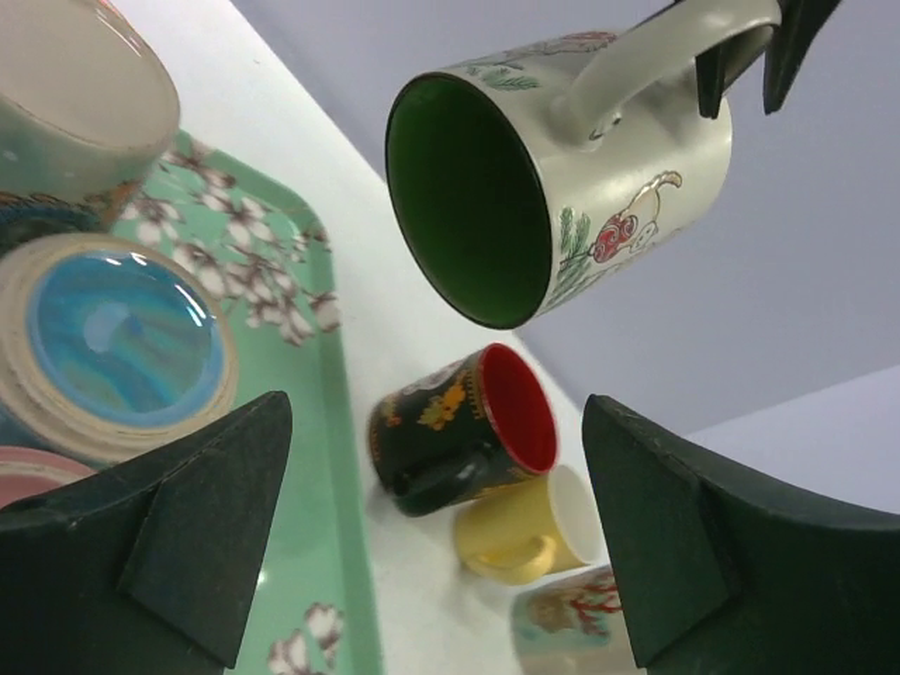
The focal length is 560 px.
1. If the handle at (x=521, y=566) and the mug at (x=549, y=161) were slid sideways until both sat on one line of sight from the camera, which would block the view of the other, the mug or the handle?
The mug.
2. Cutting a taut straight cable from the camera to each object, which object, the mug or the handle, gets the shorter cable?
The mug.
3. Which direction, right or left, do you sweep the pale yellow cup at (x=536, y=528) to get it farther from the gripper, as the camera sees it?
Right.
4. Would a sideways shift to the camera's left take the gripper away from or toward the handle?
Away from.
